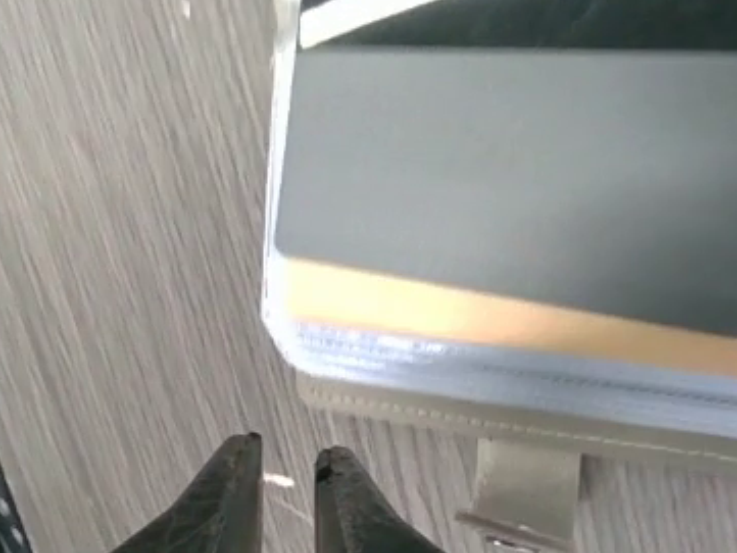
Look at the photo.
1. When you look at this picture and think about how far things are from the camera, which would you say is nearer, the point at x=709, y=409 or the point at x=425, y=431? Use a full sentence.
For the point at x=709, y=409 versus the point at x=425, y=431, closer to the camera is the point at x=709, y=409.
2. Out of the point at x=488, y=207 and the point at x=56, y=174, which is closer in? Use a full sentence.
When the point at x=488, y=207 and the point at x=56, y=174 are compared by distance to the camera, the closer is the point at x=488, y=207.
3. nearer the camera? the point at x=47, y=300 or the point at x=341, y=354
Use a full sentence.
Looking at the point at x=47, y=300 and the point at x=341, y=354, the camera sits closer to the point at x=341, y=354.
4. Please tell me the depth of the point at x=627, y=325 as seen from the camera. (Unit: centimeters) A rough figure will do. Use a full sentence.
The depth of the point at x=627, y=325 is 15cm.
